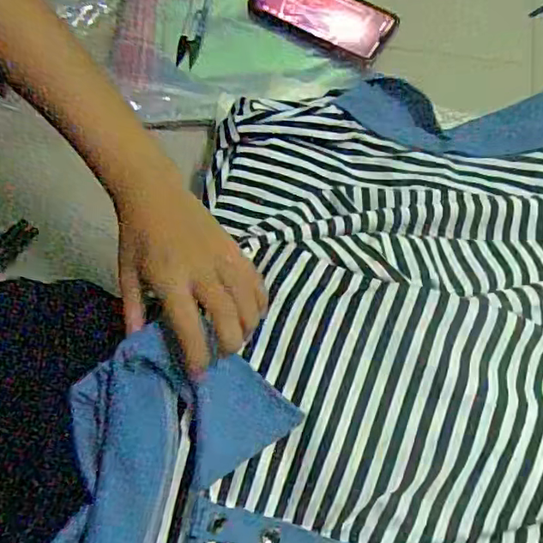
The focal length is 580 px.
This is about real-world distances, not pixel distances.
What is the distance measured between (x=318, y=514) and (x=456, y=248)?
8.49 inches

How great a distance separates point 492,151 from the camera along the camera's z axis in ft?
1.698

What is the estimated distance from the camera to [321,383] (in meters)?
0.379

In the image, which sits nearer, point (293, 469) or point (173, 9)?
point (293, 469)

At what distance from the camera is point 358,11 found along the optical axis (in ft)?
2.122

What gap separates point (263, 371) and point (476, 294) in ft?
0.530

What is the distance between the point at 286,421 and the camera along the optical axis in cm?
37.1

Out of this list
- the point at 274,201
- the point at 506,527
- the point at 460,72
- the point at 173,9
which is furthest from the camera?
the point at 460,72

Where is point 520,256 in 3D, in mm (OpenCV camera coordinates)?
(188, -11, 435)

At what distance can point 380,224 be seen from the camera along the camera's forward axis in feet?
1.454

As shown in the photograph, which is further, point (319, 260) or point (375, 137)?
point (375, 137)

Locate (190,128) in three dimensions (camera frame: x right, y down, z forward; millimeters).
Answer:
(-86, -153, 622)

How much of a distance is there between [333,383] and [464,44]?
3.233ft

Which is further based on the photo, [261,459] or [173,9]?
[173,9]

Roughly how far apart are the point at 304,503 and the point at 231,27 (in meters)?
0.530

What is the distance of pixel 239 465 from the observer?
367 millimetres

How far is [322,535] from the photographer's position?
36.3 centimetres

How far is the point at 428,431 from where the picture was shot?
371mm

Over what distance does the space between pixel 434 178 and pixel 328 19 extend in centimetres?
25.4

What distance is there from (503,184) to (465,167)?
0.035 meters

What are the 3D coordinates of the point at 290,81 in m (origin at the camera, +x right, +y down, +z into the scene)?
(0.020, -0.201, 0.610)

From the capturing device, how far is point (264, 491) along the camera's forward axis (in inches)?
14.53

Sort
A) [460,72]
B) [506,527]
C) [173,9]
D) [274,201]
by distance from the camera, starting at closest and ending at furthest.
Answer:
[506,527]
[274,201]
[173,9]
[460,72]
